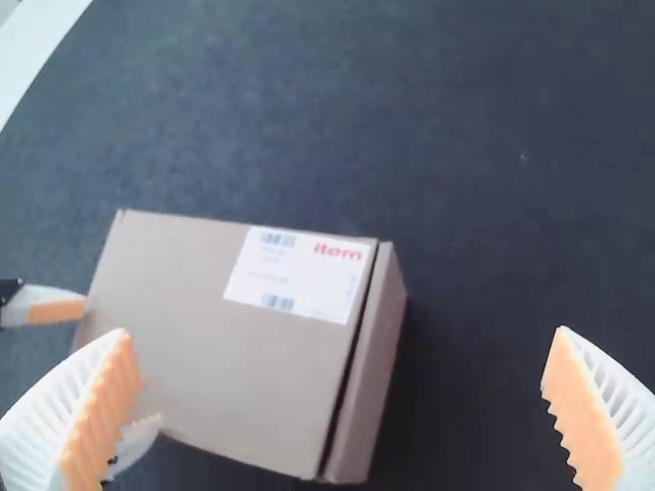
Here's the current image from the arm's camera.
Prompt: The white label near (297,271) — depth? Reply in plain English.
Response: About 293 millimeters from the camera.

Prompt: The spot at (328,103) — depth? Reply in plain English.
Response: About 458 millimeters from the camera.

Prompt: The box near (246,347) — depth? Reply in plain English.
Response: About 283 millimeters from the camera.

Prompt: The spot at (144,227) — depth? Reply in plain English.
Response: About 334 millimeters from the camera.

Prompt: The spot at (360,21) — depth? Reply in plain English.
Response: About 495 millimeters from the camera.

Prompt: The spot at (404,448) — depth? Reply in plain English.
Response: About 330 millimeters from the camera.

